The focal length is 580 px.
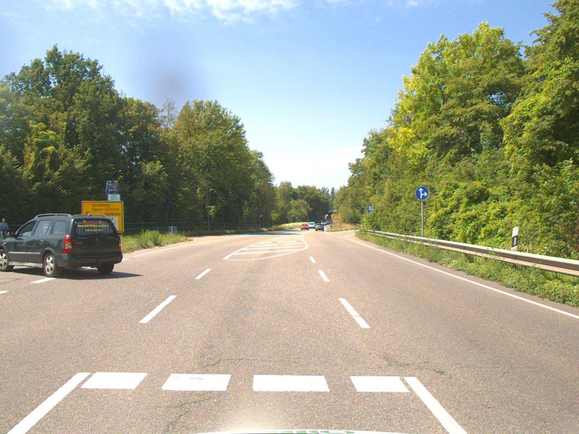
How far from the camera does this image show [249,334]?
24.8ft

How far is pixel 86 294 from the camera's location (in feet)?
35.8

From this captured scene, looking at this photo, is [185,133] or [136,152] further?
[185,133]

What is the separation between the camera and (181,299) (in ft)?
34.4

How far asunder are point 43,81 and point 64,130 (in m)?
7.94

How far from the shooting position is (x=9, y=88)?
4314 centimetres

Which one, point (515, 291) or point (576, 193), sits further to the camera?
point (576, 193)

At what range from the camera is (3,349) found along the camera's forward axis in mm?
6503

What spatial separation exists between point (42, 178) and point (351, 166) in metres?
33.2

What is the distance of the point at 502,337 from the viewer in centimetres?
754

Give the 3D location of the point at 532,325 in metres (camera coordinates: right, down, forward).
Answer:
(3.54, 1.50, 8.60)

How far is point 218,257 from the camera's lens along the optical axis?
70.7 feet

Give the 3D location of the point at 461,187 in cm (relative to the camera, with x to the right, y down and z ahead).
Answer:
(788, -128, 2699)

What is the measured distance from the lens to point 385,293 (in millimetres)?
11774

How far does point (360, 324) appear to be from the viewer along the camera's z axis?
827 cm

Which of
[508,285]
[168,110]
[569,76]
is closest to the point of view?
[508,285]

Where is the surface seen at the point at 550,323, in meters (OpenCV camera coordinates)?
(3.80, 1.48, 8.58)

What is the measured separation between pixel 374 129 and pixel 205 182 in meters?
20.2

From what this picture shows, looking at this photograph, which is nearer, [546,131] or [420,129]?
[546,131]

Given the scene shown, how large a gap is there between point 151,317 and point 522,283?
8265 mm

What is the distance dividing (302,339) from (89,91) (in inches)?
1744

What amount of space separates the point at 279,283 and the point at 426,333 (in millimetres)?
6062

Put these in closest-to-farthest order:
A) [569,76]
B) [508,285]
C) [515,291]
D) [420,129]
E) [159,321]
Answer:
[159,321] < [515,291] < [508,285] < [569,76] < [420,129]
